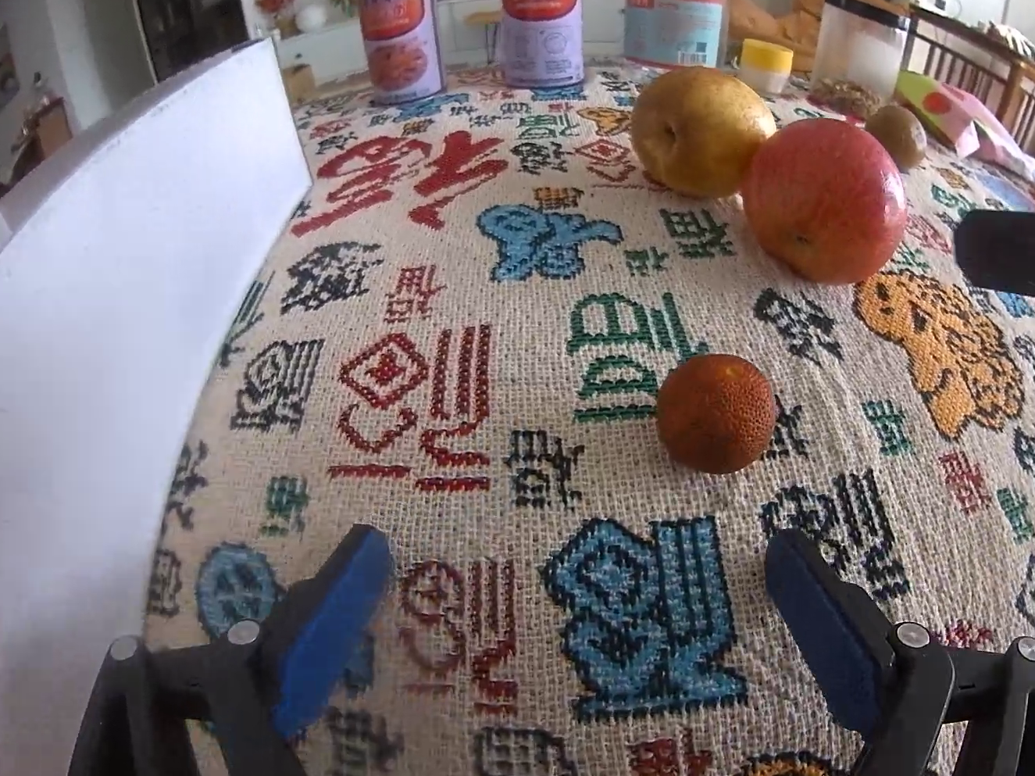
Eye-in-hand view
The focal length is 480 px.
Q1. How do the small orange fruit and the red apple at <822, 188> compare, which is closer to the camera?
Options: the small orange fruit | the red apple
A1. the small orange fruit

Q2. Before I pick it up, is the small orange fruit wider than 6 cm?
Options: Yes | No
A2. No

